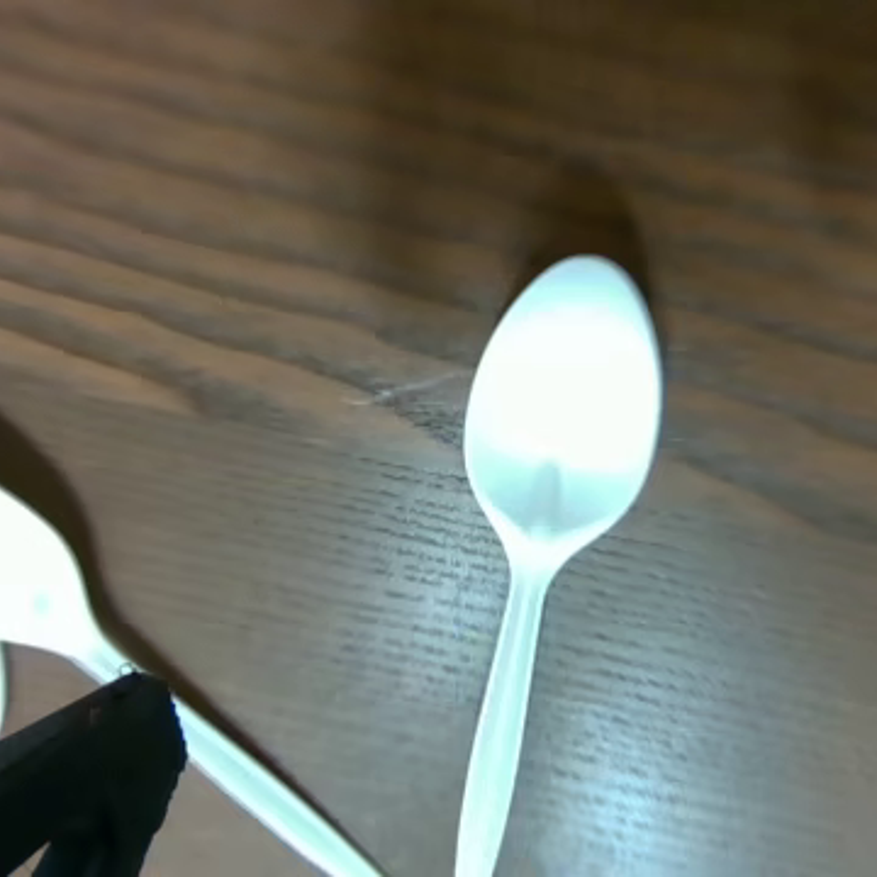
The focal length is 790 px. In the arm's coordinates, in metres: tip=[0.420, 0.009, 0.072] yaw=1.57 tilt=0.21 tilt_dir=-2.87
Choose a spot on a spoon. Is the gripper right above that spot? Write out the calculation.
Spoon: at (566, 386)
Spot straight below the gripper: (553, 518)
Error right in the image ~ 0.002 m
Error up in the image ~ 0.028 m
Image right, in the arm's axes = (cos(yaw), sin(yaw)) = (cos(1.57), sin(1.57)) = (0.001, 1.000)
Image up, in the arm's axes = (-sin(yaw), cos(yaw)) = (-1.000, 0.001)
Move = error right * image right + error up * image up = 0.002 * (0.001, 1.000) + 0.028 * (-1.000, 0.001) = (-0.028, 0.002) m
Target = tip + move = (0.420, 0.009) + (-0.028, 0.002) = (0.392, 0.011) m
Distance to move = sqrt((-0.028)**2 + 0.002**2) = 0.028 m
Lined up (within 0.02 m)? 0.028 >= 0.02, so no
